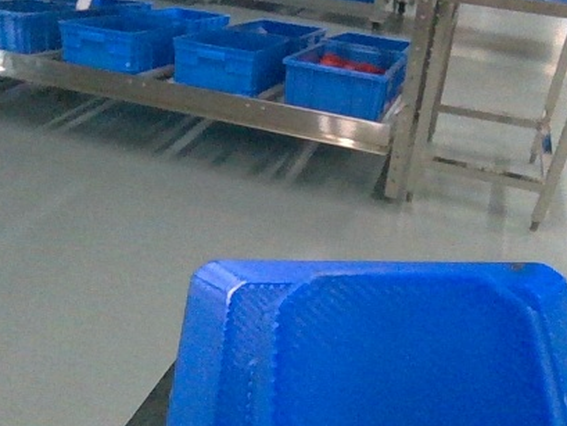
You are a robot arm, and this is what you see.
Do you think the spot at (218, 304) or the bottom shelf near (172, 96) is closer to the camera?
Answer: The spot at (218, 304)
Give me the range from the camera to the spot at (11, 60). No need to be exact. Write numbers in words.
Answer: Eighty-seven inches
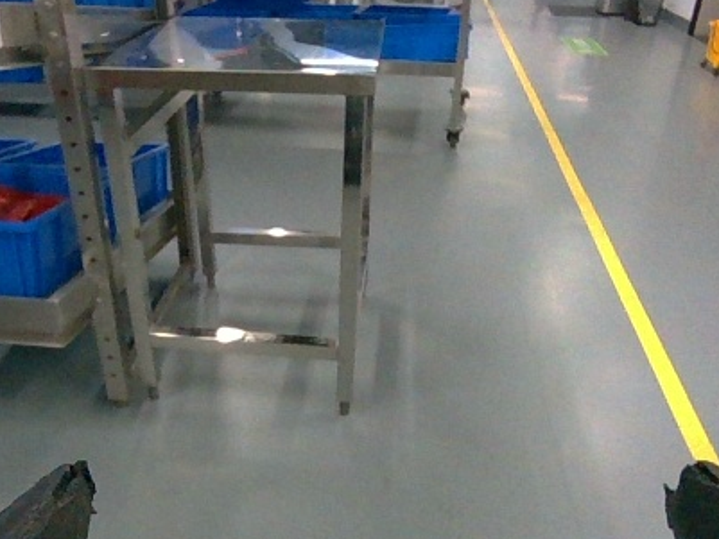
Do you think the spot at (128, 391) or the spot at (63, 88) is closer to the camera?
Answer: The spot at (63, 88)
Give me the range from the camera to the spot at (101, 317). No need to be exact. Write numbers in words.
Answer: Sixty inches
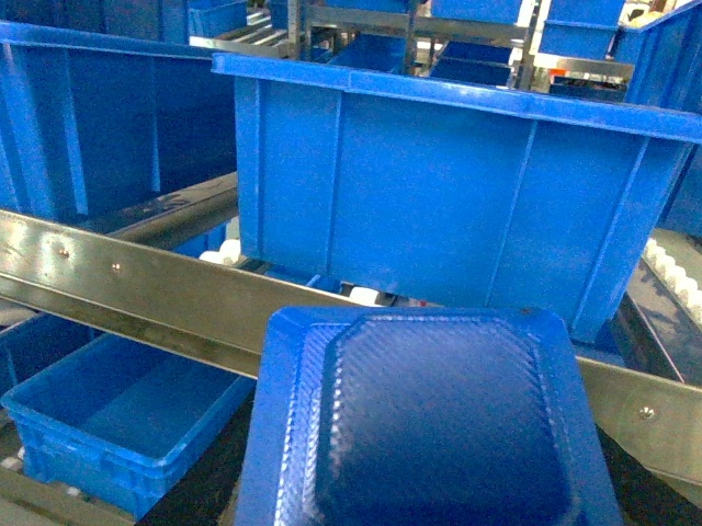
Do you think the spot at (215, 499) or the spot at (314, 204) is closer to the camera?
Answer: The spot at (215, 499)
Give me the range from the camera to the large blue bin near (439, 197). No need to be exact. Write numbers in words.
Answer: Thirteen inches
